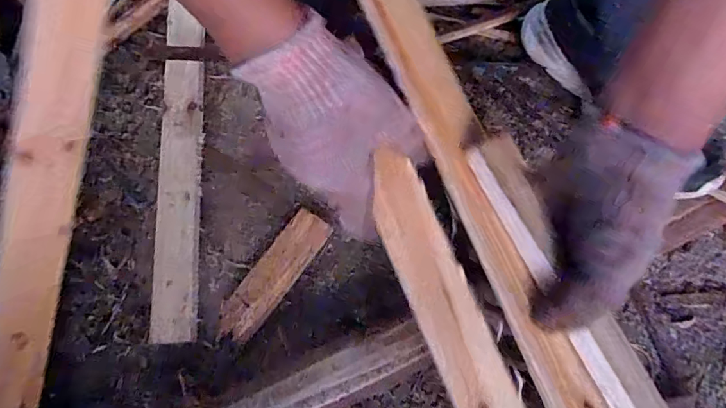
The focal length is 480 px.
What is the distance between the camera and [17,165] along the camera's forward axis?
0.320m

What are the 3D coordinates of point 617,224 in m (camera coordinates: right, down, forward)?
(0.147, 0.012, 0.276)

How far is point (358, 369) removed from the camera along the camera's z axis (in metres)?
0.417

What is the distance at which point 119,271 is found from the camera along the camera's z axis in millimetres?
511

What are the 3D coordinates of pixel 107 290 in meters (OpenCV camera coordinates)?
(-0.268, 0.091, 0.504)

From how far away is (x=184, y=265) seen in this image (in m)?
0.487

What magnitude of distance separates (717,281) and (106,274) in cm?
62.0

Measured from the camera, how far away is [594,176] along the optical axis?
11.37 inches

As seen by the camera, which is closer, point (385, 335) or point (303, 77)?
point (303, 77)

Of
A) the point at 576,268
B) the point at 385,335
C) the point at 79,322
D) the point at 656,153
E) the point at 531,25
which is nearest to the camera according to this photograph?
the point at 656,153

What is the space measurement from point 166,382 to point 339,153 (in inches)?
12.39

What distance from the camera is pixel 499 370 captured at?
32.0cm

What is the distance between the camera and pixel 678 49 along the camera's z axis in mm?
256

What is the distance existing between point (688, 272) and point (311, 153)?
405 mm

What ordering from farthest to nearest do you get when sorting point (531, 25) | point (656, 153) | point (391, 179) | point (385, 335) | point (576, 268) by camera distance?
point (531, 25), point (385, 335), point (391, 179), point (576, 268), point (656, 153)

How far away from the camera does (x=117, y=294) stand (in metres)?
0.502

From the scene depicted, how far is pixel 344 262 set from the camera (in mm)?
507

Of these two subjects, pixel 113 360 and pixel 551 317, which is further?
pixel 113 360

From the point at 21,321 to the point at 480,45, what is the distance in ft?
1.813

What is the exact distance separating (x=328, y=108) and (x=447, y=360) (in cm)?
18.8

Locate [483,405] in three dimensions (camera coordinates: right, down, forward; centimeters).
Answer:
(8.0, 13.4, 31.9)

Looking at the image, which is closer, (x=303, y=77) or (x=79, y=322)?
(x=303, y=77)

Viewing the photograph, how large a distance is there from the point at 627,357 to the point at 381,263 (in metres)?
0.244
